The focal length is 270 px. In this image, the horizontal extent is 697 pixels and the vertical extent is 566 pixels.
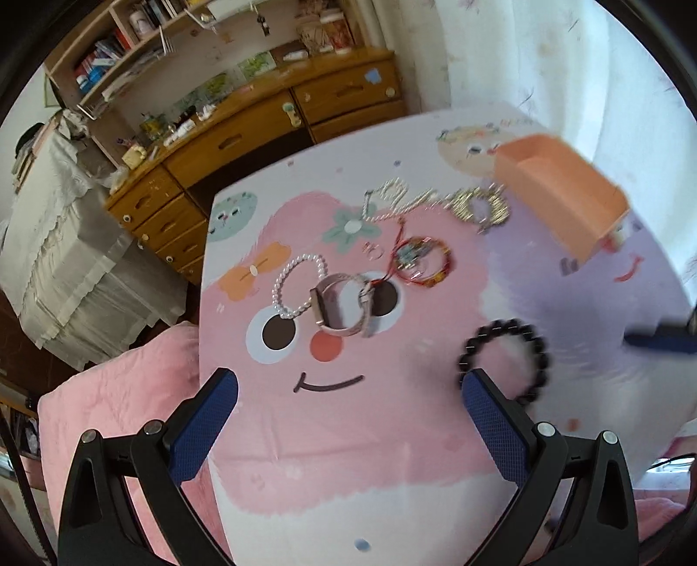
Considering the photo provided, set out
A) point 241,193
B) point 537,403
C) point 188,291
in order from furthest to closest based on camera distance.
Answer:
point 188,291
point 241,193
point 537,403

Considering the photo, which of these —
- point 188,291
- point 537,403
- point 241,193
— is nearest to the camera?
point 537,403

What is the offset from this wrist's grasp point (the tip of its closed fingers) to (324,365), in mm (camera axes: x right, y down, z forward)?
(-22, 33, 120)

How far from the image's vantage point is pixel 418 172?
34.0 centimetres

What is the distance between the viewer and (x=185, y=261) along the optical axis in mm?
1064

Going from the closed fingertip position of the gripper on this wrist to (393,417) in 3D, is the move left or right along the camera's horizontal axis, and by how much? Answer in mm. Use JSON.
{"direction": "right", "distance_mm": 40}

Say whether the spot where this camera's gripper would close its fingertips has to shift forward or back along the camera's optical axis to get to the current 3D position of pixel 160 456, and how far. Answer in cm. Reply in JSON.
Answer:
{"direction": "back", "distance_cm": 7.9}

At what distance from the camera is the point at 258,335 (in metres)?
0.287

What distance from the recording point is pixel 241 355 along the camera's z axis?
0.921 feet

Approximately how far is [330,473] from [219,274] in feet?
0.967

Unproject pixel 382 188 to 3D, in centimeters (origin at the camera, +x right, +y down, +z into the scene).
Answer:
(4.8, -14.4, 34.2)

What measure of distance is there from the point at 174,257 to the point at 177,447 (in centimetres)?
122.5

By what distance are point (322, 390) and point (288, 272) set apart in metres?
0.148

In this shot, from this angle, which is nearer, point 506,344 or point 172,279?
point 506,344

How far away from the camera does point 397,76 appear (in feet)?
2.096

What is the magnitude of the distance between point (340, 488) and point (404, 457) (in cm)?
6.3

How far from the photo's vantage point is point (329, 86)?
25.05 inches

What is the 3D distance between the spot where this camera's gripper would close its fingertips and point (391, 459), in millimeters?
127

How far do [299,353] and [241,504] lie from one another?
0.597 feet

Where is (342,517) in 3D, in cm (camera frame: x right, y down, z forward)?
(-0.4, 19.6, 17.5)

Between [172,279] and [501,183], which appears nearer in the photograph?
[501,183]

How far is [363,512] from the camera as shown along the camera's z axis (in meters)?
0.175

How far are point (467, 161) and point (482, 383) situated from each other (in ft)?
1.151

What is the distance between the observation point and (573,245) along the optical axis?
214 millimetres

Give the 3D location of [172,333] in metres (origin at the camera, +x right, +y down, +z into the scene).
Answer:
(-0.397, 0.088, 0.511)

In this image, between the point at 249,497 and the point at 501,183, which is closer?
the point at 249,497

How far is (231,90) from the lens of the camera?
0.835 meters
